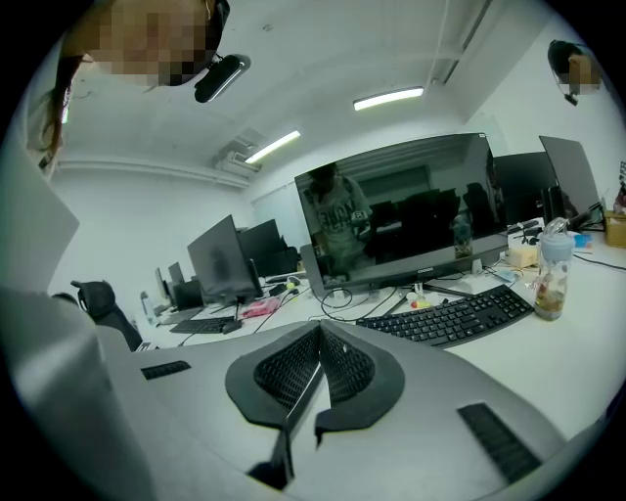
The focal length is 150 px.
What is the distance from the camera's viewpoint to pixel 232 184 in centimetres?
314.6

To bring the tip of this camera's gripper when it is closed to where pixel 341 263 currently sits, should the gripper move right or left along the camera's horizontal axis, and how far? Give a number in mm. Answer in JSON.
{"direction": "right", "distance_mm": 75}

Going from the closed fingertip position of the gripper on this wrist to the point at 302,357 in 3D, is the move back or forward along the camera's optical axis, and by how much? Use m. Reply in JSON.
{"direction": "back", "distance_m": 0.027}

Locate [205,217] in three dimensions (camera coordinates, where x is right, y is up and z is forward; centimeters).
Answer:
(-241.6, 67.7, 268.2)

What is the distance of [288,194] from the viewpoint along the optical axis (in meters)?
3.320

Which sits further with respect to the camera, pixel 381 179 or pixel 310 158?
pixel 310 158

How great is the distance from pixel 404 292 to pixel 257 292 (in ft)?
1.903

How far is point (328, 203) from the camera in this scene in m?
0.405

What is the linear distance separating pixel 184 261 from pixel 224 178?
1.967 metres

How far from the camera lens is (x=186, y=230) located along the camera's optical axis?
2.266 metres

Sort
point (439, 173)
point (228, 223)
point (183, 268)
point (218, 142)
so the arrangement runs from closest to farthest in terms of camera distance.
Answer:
point (439, 173) → point (228, 223) → point (183, 268) → point (218, 142)

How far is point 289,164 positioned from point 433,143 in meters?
3.484

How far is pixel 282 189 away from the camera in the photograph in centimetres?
334.3

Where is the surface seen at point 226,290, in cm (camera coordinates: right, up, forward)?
(-49.5, -22.0, 70.4)

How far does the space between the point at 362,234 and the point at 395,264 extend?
127 millimetres

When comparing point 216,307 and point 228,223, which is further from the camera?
point 216,307

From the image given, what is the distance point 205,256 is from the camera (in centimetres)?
71.6

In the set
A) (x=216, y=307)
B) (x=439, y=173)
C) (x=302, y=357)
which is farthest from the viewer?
(x=216, y=307)

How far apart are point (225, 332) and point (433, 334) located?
2.245 feet

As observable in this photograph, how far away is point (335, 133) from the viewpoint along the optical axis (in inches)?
104.95

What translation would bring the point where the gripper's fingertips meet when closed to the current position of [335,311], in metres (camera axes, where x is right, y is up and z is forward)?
(0.065, -0.170, 0.395)

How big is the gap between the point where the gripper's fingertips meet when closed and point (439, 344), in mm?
293

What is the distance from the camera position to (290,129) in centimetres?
281.4

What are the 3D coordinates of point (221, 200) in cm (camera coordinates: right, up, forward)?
(-234.1, 118.7, 309.3)

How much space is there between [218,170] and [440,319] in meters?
3.960

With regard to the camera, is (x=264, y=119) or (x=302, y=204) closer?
(x=302, y=204)

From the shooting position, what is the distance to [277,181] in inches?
130.99
